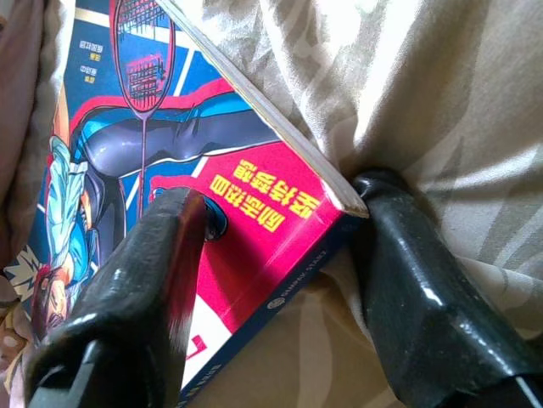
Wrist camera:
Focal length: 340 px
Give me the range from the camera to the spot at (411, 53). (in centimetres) 7.3cm.
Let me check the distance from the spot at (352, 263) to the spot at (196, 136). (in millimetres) About 63mm.
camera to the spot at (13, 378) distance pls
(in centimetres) About 20.8cm from the camera.
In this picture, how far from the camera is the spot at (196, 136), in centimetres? 11.0cm from the camera.
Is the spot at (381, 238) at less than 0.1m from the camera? yes
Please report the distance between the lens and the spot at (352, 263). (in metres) Approximately 0.095m.
